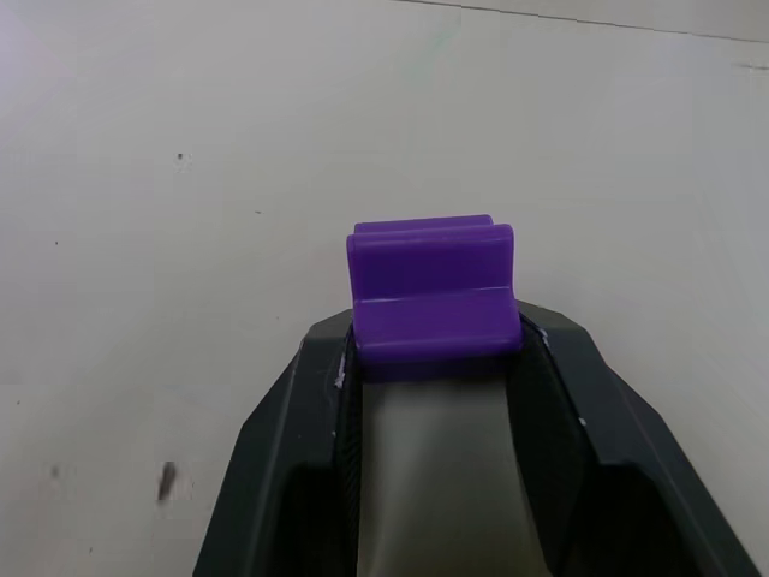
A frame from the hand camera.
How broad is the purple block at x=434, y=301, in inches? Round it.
1
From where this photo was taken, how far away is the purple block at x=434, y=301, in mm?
85
